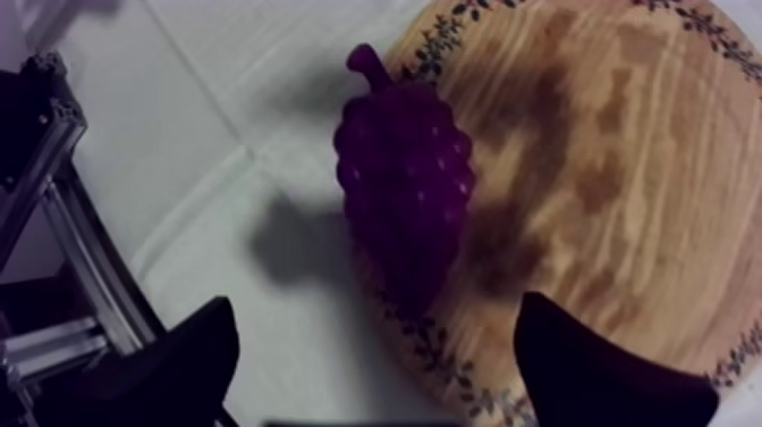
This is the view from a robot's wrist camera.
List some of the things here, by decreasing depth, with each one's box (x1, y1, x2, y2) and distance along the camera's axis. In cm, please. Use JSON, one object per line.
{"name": "metal frame", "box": [0, 84, 167, 397], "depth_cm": 27.3}
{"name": "round wooden board", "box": [358, 0, 762, 426], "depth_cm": 22.7}
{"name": "purple grape bunch", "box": [335, 44, 475, 315], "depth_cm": 18.9}

